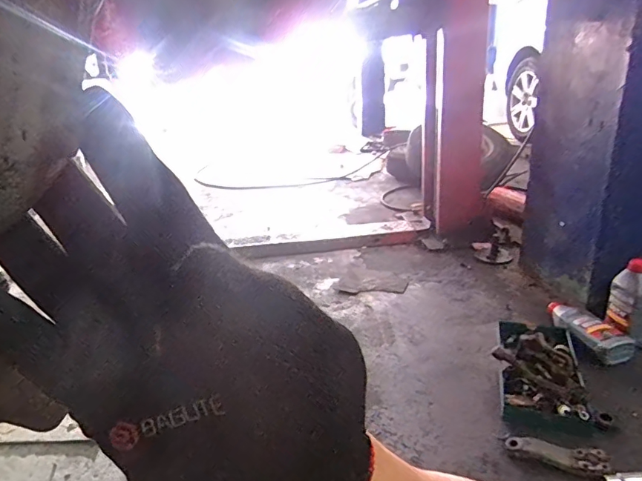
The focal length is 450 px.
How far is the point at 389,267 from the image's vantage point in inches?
76.83

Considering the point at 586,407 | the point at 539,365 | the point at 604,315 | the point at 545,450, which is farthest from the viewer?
the point at 604,315

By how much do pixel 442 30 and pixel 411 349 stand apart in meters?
1.330

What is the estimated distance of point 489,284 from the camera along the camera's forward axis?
172.9 cm

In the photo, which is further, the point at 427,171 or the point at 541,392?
the point at 427,171

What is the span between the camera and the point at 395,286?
1783 millimetres

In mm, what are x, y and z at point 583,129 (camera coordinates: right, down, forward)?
(806, -343, 1450)

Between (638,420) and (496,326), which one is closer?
(638,420)

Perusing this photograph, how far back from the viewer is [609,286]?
4.448ft

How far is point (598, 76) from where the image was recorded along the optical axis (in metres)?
1.318

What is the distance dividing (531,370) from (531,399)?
0.103 meters

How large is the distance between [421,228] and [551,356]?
1164mm

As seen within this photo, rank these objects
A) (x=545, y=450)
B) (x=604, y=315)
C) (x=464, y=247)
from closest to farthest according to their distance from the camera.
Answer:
1. (x=545, y=450)
2. (x=604, y=315)
3. (x=464, y=247)

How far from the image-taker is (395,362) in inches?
52.33

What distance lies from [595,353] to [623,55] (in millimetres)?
782

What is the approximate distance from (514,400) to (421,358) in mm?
290

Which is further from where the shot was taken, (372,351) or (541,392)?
(372,351)

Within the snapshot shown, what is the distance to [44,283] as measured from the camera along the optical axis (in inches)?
6.29

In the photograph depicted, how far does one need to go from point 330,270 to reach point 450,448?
3.381 ft

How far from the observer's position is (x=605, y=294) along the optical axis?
1.369 meters

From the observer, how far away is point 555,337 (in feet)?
4.255

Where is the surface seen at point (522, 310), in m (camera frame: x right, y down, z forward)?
(0.658, 0.230, 1.528)

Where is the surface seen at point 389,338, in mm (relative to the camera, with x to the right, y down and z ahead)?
(211, 310, 1437)
